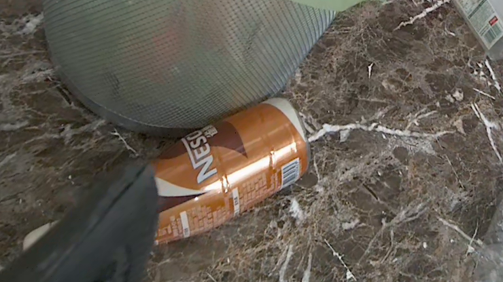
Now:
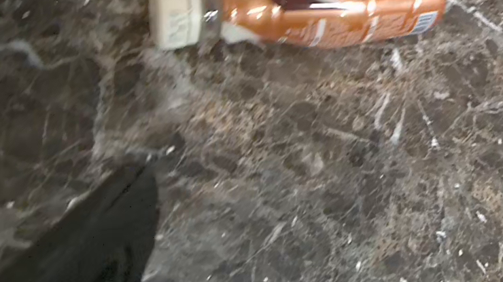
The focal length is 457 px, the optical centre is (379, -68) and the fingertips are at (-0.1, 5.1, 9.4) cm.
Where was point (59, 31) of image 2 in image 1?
out of view
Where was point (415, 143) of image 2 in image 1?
out of view
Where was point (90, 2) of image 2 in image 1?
out of view
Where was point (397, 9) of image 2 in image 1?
[255, 173]
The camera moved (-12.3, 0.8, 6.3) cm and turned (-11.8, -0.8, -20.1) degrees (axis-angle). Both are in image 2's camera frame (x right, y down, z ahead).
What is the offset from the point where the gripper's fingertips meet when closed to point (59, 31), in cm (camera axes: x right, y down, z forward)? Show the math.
Same point in image 1: out of view, so can't triangulate
Depth by eye ≈ 20.2 cm
Right of the camera ≈ -14.2 cm
Down from the camera ≈ 4.1 cm
From the fingertips = (right, down, depth) - fingertips = (-14.2, 4.1, 20.2) - (-0.1, 5.1, 9.4) = (-14.1, -1.0, 10.8) cm
Is that point where the fingertips would close? no
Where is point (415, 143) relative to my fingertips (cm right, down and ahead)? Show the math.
Same point in image 1: out of view, so can't triangulate
Depth by eye ≈ 30.5 cm
Right of the camera ≈ 2.4 cm
Down from the camera ≈ 13.2 cm
From the fingertips = (right, down, depth) - fingertips = (2.4, 13.2, 30.5) - (-0.1, 5.1, 9.4) = (2.5, 8.1, 21.1) cm
Is that point where the fingertips would close? no
